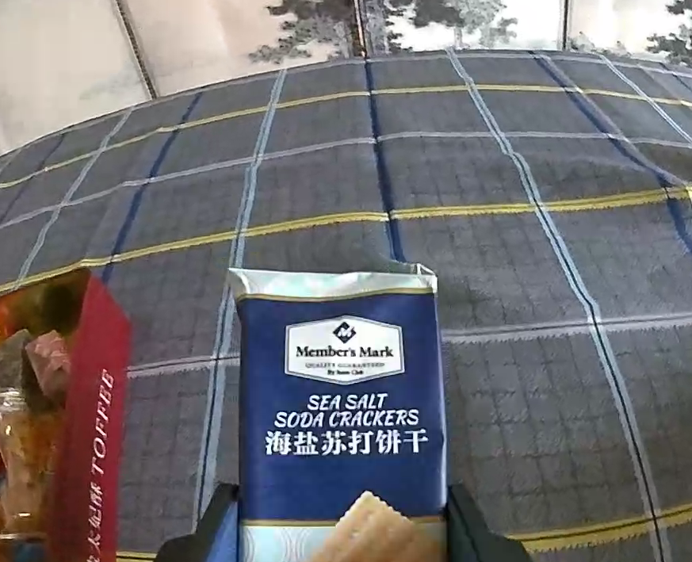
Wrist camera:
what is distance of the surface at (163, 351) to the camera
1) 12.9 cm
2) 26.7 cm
2

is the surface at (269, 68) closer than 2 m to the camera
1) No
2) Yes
2

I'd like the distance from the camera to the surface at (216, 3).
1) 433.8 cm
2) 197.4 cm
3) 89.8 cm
3

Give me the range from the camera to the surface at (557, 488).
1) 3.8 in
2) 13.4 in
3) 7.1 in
3

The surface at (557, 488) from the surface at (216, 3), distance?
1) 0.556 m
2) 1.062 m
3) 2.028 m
2

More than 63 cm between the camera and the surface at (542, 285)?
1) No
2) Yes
1

